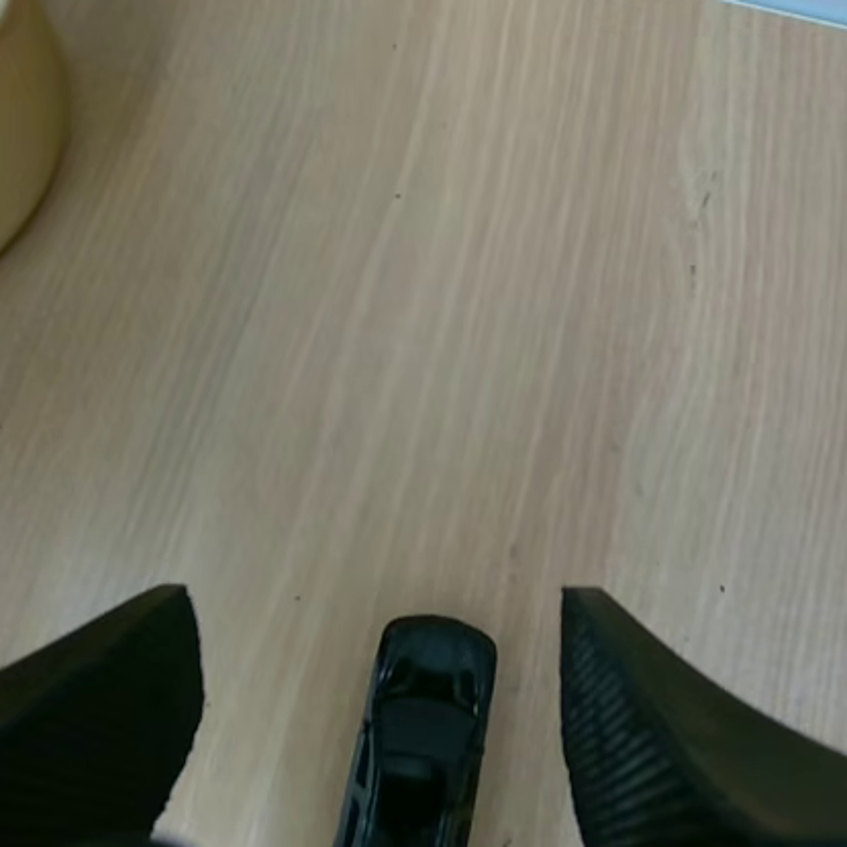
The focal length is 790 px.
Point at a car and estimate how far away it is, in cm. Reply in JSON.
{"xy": [413, 743], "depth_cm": 16.4}
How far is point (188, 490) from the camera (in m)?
0.20
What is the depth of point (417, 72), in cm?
23.6
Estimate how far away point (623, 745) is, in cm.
8.7
